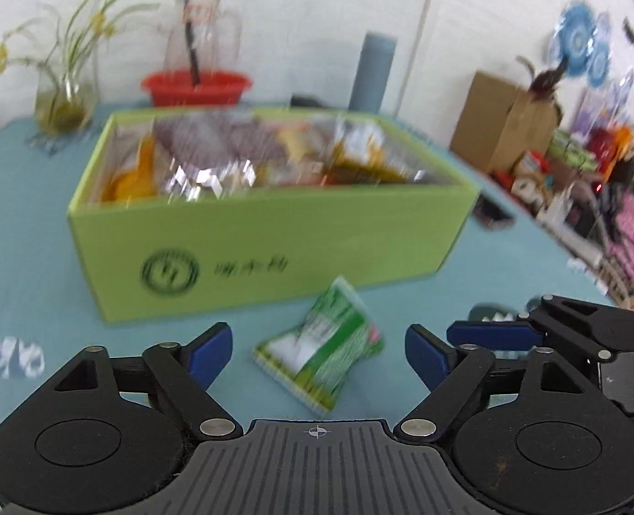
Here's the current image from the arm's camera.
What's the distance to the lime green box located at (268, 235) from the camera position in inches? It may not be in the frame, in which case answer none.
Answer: 7.8 in
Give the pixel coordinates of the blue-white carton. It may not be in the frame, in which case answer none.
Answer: none
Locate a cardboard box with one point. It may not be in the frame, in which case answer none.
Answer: (503, 121)
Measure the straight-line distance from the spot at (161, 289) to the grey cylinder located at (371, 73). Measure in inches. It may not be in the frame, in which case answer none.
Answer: 20.5 in
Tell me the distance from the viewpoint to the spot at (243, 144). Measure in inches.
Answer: 8.3 in
